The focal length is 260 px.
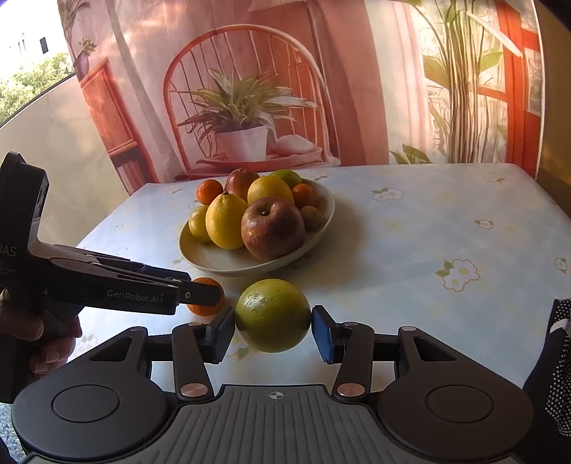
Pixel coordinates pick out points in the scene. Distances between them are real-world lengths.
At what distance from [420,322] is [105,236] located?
56.6 cm

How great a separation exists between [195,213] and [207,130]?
38.2 cm

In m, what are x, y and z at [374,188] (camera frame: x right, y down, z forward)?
(0.147, -0.087, 0.362)

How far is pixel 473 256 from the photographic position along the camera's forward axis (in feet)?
0.707

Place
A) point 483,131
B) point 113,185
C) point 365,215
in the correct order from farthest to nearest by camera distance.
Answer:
point 113,185
point 483,131
point 365,215

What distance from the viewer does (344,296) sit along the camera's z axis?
9.06 inches

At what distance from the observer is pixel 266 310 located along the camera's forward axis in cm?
12.2

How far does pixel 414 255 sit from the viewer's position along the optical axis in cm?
24.3

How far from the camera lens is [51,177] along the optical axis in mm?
788

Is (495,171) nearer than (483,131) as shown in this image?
Yes

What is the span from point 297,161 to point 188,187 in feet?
0.826

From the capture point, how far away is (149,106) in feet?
1.979

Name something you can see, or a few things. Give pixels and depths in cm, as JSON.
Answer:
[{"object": "table", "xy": [410, 228], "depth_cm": 27.5}, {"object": "bowl", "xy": [214, 259], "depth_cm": 31.5}]

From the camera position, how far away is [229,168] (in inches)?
26.42

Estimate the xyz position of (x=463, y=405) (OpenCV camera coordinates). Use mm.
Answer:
(45, 37, 43)

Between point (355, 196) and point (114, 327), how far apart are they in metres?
0.358

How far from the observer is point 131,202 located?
0.601 metres

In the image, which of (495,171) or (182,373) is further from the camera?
(495,171)
